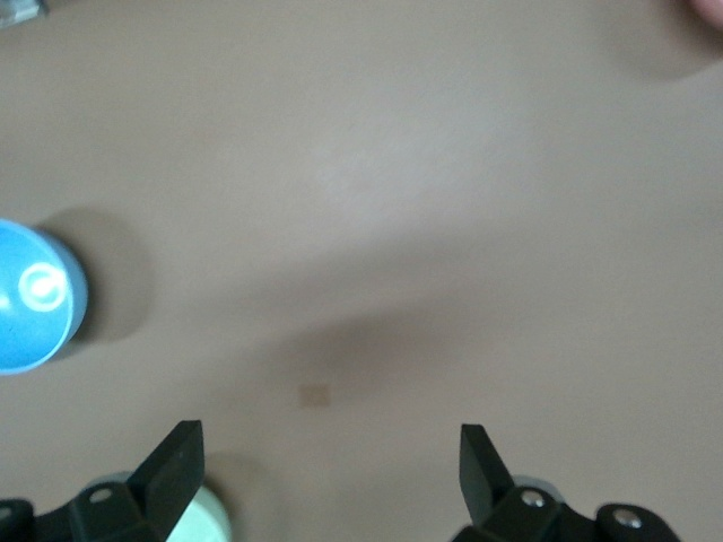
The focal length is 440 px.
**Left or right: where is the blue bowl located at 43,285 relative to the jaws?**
Left, I think.

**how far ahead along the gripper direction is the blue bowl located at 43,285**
Around 26.2 cm to go.

